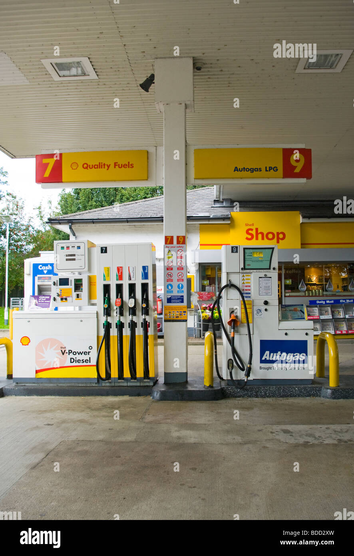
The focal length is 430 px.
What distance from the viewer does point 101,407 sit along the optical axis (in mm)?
6082

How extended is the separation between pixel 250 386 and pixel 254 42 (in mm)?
5003

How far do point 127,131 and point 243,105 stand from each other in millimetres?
2643

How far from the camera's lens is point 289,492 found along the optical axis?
3416 mm

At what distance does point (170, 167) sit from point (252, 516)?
5.07 metres

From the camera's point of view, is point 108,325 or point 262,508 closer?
point 262,508

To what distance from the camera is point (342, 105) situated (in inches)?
314

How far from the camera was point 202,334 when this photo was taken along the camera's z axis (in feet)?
44.1

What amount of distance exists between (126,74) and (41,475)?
5910 millimetres

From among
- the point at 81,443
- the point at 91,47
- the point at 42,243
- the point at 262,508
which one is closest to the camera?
the point at 262,508

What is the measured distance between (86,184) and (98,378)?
10.7ft

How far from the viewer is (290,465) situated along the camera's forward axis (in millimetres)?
3951

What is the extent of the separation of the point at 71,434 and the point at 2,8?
524 centimetres

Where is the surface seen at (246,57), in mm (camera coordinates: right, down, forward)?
(1044, -3294, 6410)

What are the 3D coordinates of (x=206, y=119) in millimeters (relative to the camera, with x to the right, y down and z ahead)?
(596, -3183, 8578)

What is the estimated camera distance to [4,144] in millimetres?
9922

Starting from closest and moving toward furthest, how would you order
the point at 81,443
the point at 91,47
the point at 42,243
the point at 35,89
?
the point at 81,443, the point at 91,47, the point at 35,89, the point at 42,243

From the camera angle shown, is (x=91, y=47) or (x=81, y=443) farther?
(x=91, y=47)

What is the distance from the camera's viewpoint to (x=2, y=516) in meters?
3.11

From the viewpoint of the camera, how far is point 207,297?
13.6 m

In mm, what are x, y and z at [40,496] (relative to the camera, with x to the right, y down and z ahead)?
(-1084, 1730, 3391)

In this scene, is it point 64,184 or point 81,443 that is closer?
point 81,443

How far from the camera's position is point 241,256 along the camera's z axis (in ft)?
22.4
